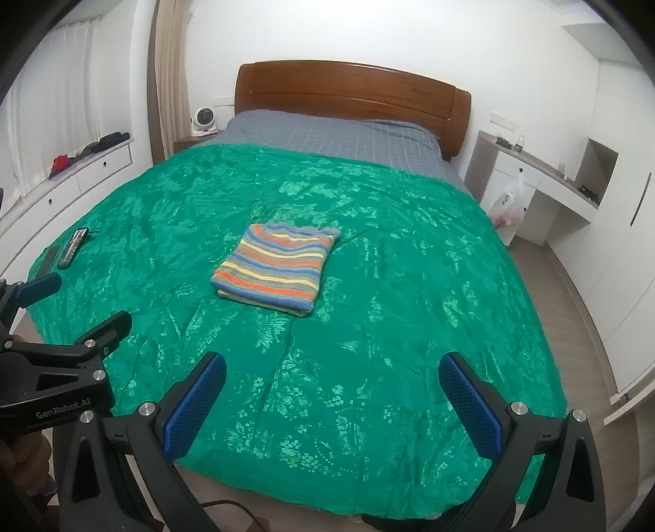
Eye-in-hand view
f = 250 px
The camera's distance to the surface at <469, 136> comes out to 1636 mm.
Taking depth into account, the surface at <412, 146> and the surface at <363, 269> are 1310 mm apart.
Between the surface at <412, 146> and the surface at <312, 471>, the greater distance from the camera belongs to the surface at <412, 146>.
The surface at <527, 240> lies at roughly 2073 mm from the camera.
